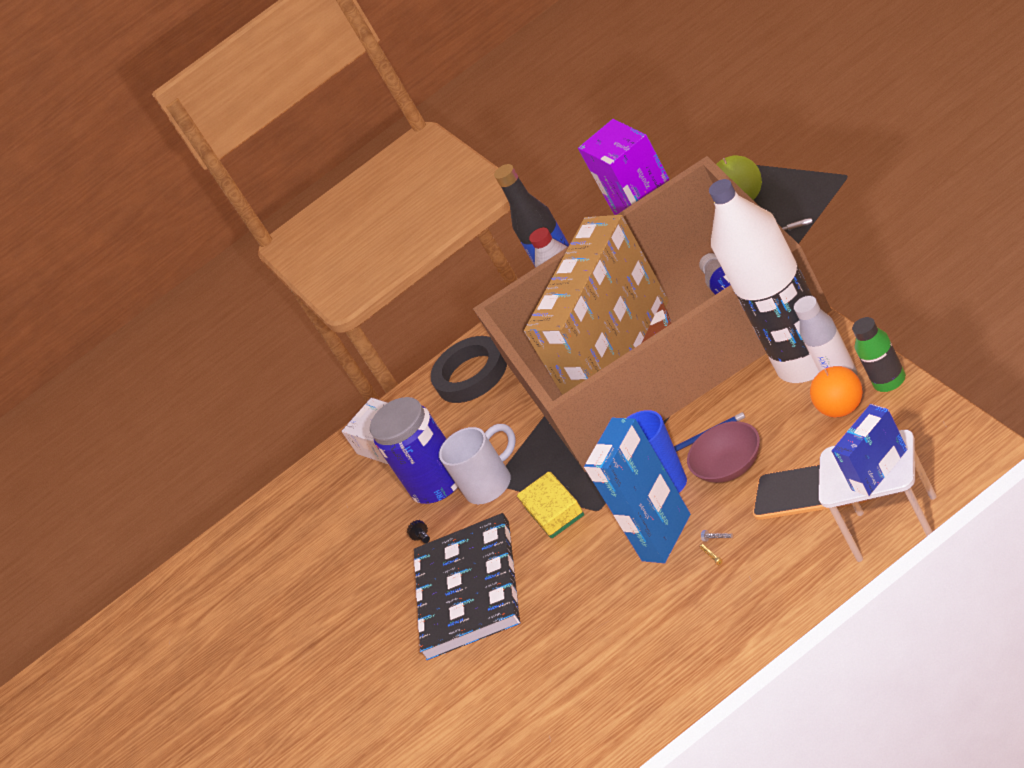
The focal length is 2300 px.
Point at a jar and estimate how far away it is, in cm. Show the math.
Position in the image: (413, 449)
Edges: (386, 404), (447, 496)
Size in pixels = √((447 − 386)² + (496 − 404)²) = 110 px
Physical size ≈ 15.4 cm
Distance = focal length × physical size / size in pixels = 2300 × 15.4 / 110 = 322.0 cm
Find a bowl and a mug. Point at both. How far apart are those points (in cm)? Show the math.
Bowl: at (724, 452), depth ≈ 300.5 cm
Mug: at (477, 462), depth ≈ 310.9 cm
Offset in the image plane ≈ 32.4 cm
Depth offset = 310.9 − 300.5 = 10.4 cm
Distance = √(offset in the image plane² + depth offset²) = √(32.4² + 10.4²) = 34.0 cm
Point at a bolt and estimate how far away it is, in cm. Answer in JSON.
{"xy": [418, 531], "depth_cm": 314.0}
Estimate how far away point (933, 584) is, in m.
2.390
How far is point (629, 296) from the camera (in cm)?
320.0
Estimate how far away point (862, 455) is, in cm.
264.8
